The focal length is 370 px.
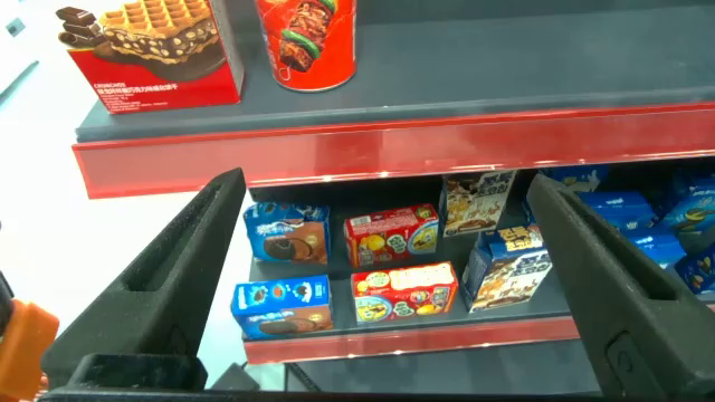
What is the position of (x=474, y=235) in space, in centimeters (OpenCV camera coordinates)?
(21.0, 5.3, 66.1)

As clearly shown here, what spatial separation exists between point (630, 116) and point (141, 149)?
0.337m

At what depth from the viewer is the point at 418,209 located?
0.596 m

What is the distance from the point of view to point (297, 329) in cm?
54.0

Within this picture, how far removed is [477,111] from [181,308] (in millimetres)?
232

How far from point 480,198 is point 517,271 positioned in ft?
0.476

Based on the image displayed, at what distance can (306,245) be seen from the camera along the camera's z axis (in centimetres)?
60.8

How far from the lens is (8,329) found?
286 mm

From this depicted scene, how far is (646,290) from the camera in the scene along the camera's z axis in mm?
84

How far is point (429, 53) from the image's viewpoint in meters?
0.303

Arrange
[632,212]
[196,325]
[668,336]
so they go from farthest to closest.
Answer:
[632,212]
[196,325]
[668,336]

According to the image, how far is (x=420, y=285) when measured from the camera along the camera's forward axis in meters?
0.514

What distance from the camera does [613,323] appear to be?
3.34 inches

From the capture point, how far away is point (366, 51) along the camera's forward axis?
0.306 meters

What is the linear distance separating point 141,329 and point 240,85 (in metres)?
0.233

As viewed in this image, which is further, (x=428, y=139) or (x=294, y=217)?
(x=294, y=217)

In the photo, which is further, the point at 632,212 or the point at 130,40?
the point at 632,212

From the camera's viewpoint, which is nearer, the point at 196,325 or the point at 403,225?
the point at 196,325

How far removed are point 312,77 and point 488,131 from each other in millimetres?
130

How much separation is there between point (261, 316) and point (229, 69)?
360 mm

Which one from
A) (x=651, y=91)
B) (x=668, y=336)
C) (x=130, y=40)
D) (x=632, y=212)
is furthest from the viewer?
(x=632, y=212)

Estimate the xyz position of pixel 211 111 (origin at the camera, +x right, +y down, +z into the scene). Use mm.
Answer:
(-104, -67, 258)

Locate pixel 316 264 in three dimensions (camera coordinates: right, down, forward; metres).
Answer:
(-0.072, 0.100, 0.631)
